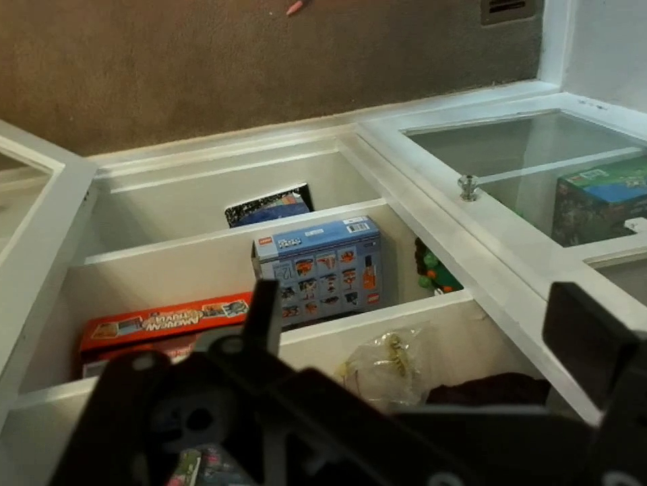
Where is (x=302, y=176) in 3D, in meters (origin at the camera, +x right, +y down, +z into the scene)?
(-0.044, -0.141, 1.049)

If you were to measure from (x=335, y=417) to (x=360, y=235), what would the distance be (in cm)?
67.1

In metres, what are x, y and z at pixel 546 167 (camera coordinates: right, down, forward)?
(0.381, -0.130, 0.852)

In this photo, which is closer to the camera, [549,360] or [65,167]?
[549,360]

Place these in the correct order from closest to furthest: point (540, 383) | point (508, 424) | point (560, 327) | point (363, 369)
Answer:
point (508, 424) < point (560, 327) < point (363, 369) < point (540, 383)

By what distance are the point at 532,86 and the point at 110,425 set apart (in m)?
1.275

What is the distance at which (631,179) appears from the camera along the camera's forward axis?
2.547ft

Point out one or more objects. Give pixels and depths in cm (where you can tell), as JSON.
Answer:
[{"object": "red American Trivia box", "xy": [166, 327], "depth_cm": 75.1}, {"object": "clear plastic bag", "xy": [379, 371]}, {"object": "shelf", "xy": [152, 277], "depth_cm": 76.5}, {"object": "blue LEGO box", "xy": [318, 266], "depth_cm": 75.8}]

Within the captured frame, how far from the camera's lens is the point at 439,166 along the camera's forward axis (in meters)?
0.797

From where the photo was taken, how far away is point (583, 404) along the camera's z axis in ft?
1.317

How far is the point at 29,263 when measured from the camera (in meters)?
0.633

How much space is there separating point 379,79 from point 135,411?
1.118 metres

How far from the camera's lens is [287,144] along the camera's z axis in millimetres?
1016

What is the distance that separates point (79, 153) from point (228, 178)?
330mm

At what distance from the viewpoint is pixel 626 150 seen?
86.6 cm

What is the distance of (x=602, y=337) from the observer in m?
0.129

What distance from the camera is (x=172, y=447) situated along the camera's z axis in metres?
0.112

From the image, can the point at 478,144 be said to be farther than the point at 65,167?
Yes
